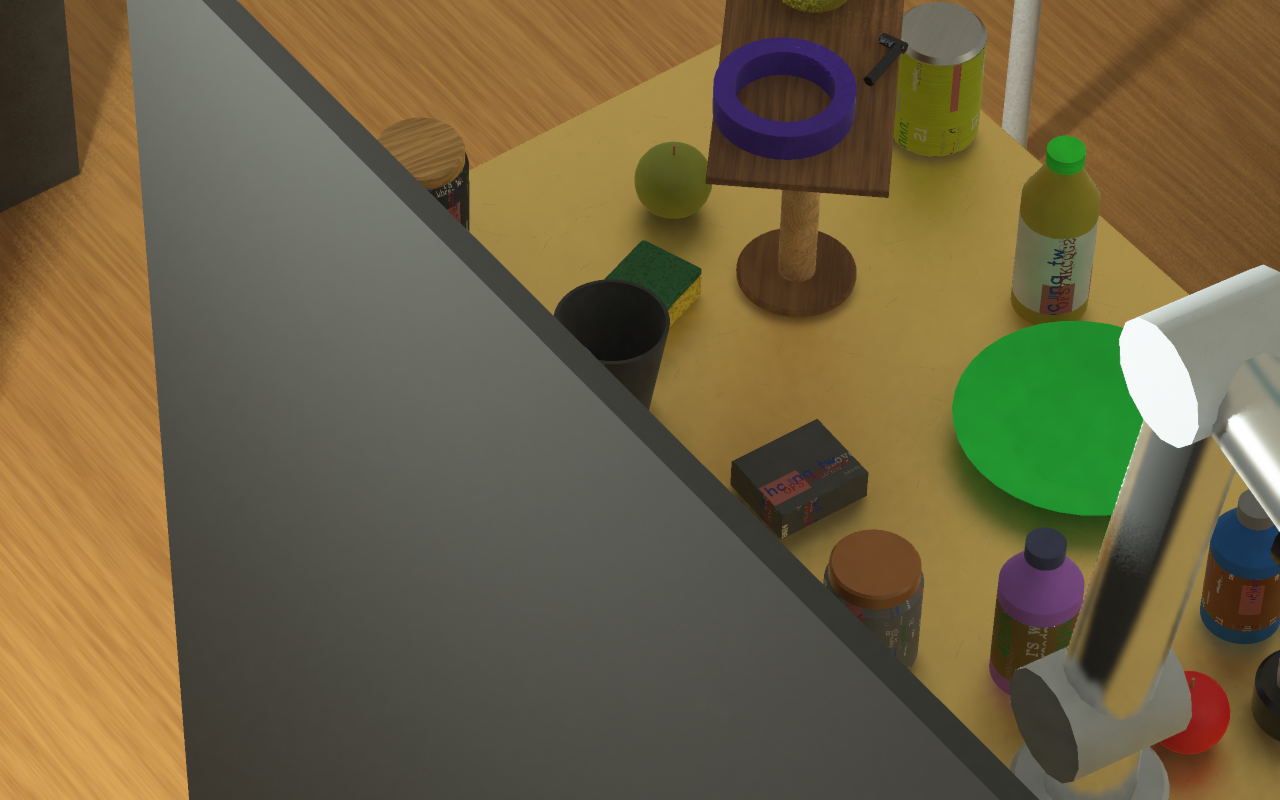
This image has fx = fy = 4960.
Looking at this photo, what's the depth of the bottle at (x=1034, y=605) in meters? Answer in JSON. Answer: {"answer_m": 3.6}
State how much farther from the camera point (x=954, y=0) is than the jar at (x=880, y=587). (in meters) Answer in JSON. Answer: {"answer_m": 1.8}
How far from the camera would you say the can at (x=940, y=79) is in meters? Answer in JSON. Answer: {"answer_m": 4.0}
